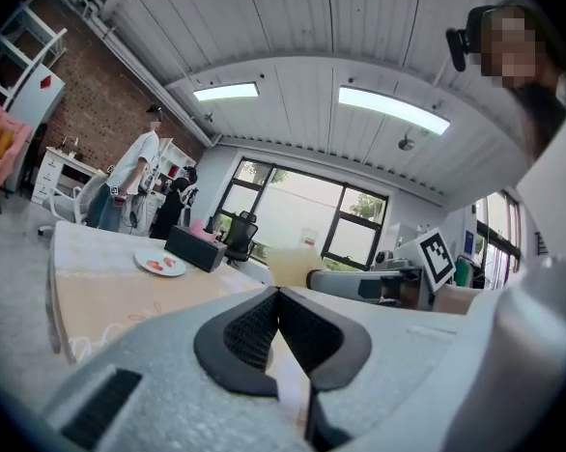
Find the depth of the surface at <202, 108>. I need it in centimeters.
Estimated at 237.2 centimeters.
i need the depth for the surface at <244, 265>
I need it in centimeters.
270.6 centimeters from the camera.
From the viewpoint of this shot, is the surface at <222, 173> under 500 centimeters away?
yes
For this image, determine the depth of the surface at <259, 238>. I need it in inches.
Approximately 120.1 inches.
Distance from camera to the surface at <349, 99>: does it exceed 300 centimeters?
no
